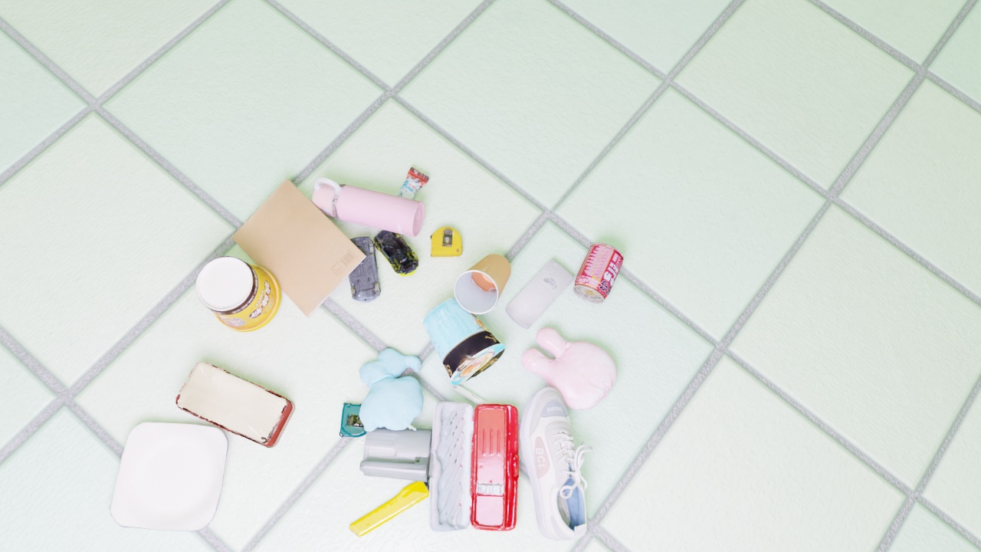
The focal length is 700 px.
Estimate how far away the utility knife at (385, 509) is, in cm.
113.5
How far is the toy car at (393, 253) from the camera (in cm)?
127.2
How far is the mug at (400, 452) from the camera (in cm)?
111.1
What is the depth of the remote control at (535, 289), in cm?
127.0
